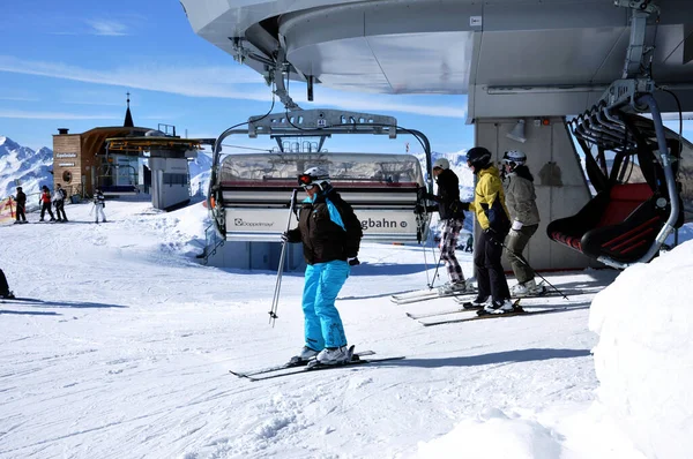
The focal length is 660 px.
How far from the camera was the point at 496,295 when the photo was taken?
7.19m

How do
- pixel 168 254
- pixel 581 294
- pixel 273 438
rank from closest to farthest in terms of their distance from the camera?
1. pixel 273 438
2. pixel 581 294
3. pixel 168 254

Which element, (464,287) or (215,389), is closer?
(215,389)

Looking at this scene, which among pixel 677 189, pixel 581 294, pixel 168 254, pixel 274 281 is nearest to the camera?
pixel 677 189

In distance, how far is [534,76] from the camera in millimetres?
9812

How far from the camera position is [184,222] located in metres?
24.4

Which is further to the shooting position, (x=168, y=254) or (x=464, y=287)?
(x=168, y=254)

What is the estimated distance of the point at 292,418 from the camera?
418 centimetres

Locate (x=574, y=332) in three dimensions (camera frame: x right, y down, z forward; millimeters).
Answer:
(2153, 976, 6207)

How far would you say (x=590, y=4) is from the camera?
7.90 metres

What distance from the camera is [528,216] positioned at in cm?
802

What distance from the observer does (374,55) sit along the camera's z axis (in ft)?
30.7

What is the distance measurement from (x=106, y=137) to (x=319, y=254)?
37.0 m

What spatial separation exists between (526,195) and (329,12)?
11.5 feet

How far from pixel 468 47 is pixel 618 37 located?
73.2 inches

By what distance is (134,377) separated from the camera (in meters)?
5.70

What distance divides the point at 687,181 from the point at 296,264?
701 inches

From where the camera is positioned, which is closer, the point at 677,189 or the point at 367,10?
the point at 677,189

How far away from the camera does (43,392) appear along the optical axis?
538 centimetres

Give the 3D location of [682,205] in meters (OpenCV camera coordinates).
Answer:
(3.49, -0.25, 6.84)

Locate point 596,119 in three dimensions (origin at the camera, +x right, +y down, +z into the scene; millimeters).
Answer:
(3244, -1431, 8531)

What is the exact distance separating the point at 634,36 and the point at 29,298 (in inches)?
419

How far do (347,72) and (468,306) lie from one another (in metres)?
4.80
